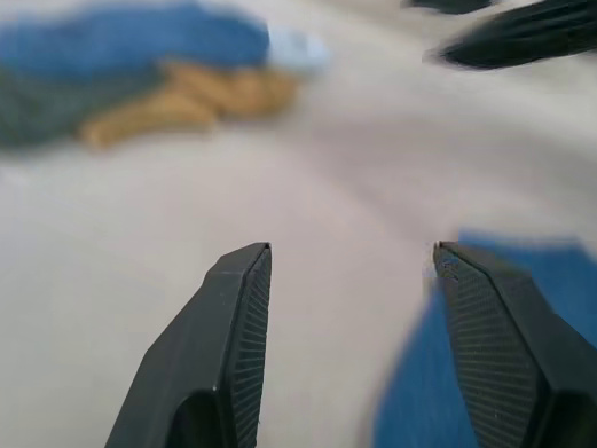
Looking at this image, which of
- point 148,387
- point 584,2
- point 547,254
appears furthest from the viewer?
point 547,254

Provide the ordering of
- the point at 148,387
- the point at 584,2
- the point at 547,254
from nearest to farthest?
the point at 148,387 → the point at 584,2 → the point at 547,254

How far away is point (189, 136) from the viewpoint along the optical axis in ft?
0.872

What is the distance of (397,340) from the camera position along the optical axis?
17.9 cm

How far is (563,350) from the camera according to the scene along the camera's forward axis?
0.205 feet

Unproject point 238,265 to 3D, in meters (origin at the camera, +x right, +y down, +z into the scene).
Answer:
(-0.011, 0.008, 0.084)

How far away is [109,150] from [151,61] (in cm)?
7.0

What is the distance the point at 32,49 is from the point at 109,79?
43 millimetres

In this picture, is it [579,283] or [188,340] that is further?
[579,283]

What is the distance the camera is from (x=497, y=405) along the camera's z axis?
0.070 metres

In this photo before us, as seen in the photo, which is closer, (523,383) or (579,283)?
(523,383)

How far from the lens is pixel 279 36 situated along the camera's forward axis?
35.3 cm

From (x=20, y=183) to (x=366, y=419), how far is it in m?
0.194

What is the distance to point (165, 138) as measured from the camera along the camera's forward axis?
0.859ft

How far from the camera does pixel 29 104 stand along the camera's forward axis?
0.243 meters

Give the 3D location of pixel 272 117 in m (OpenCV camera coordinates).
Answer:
(-0.017, -0.069, 0.293)

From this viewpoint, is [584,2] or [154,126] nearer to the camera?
[584,2]

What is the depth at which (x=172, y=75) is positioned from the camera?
11.12 inches

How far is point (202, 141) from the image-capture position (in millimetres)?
264

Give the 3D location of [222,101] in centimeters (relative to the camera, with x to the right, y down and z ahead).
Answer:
(-4.6, -7.4, 27.5)

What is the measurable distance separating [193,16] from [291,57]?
7.4 cm

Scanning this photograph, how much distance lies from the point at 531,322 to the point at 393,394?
0.105 metres
